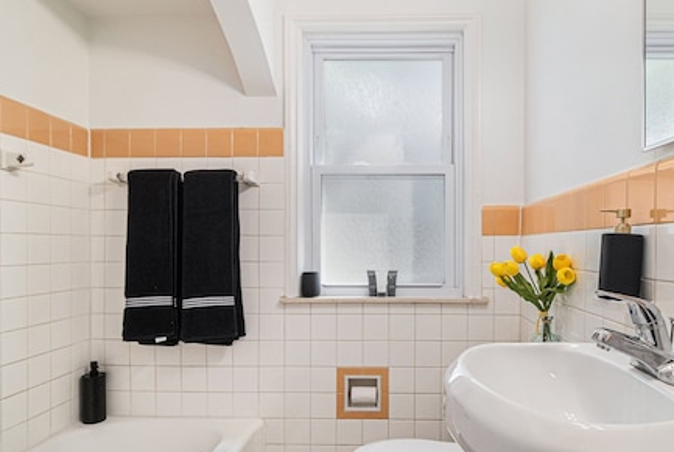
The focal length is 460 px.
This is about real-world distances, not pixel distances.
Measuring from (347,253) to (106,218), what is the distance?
1.05 meters

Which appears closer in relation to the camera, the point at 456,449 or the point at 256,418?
the point at 456,449

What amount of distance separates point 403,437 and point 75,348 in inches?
55.9

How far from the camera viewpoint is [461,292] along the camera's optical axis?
6.58 feet

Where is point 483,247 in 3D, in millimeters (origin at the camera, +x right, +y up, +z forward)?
(629, -92, 1918)

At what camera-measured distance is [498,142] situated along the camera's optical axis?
1.94 meters

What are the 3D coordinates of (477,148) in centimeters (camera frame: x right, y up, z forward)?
(60, 32, 194)

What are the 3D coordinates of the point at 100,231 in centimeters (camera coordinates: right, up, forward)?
(-101, -3, 212)

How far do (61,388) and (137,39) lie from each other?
148cm

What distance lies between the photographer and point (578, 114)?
1357 mm

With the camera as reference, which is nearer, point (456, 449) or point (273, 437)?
point (456, 449)

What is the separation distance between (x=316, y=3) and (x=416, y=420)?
1803 mm

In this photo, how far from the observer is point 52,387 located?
6.17 feet

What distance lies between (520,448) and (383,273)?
1562mm

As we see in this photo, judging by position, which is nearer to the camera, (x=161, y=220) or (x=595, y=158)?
(x=595, y=158)

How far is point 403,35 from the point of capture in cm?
207

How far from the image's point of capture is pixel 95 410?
1973 millimetres

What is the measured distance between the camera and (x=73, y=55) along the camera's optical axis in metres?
2.08

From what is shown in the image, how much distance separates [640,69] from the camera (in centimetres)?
101

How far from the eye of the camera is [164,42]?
6.98 ft

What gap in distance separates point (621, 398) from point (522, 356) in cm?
21

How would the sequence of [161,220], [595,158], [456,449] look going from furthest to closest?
[161,220] > [456,449] > [595,158]

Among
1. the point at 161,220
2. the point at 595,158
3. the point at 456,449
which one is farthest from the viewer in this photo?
the point at 161,220
